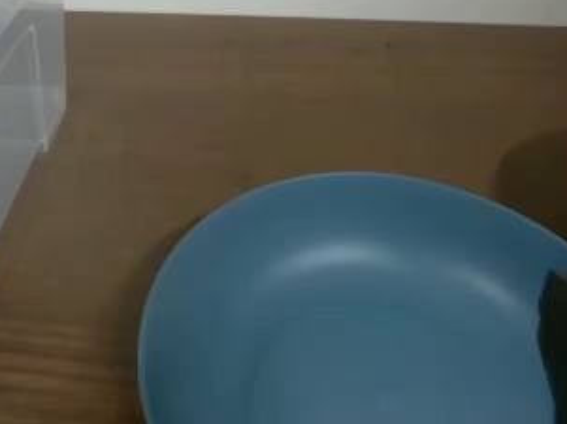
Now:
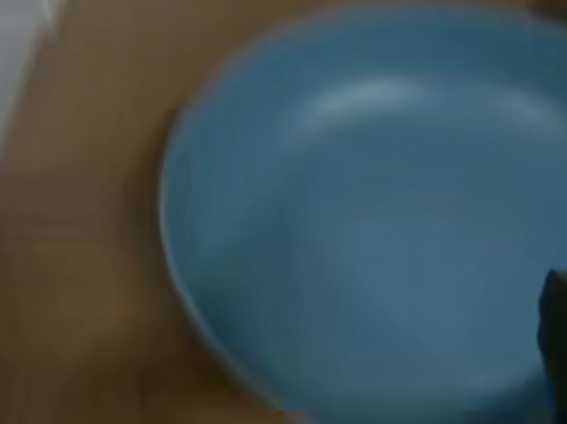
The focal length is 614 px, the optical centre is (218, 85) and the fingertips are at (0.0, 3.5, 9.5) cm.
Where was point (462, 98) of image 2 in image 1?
[428, 270]
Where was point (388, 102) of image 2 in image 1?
[362, 264]
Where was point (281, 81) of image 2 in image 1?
[264, 231]
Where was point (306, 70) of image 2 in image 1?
[288, 223]
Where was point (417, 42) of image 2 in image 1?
[390, 211]
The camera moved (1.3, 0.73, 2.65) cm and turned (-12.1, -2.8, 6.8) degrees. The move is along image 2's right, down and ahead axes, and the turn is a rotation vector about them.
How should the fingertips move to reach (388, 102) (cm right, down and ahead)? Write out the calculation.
Same point in image 1: (362, 264)
Lens distortion: small, but there's too little parallax to triangulate reliably
Estimated depth ≈ 30.0 cm
Right of the camera = (x - centre x) * depth / focal length = (388 - 218) * 30.0 / 614 = 8.3 cm
Down from the camera = (y - centre y) * depth / focal length = (102 - 85) * 30.0 / 614 = 0.8 cm
From the fingertips = (right, down, depth) - fingertips = (8.3, 0.8, 30.0) - (0.0, 3.5, 9.5) = (8.3, -2.7, 20.5) cm
Between the fingers? no
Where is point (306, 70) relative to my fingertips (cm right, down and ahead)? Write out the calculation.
Same point in image 1: (288, 223)
Lens distortion: small, but there's too little parallax to triangulate reliably
Estimated depth ≈ 29.6 cm
Right of the camera = (x - centre x) * depth / focal length = (306 - 218) * 29.6 / 614 = 4.2 cm
Down from the camera = (y - centre y) * depth / focal length = (70 - 85) * 29.6 / 614 = -0.7 cm
From the fingertips = (right, down, depth) - fingertips = (4.2, -0.7, 29.6) - (0.0, 3.5, 9.5) = (4.2, -4.2, 20.1) cm
Between the fingers? no
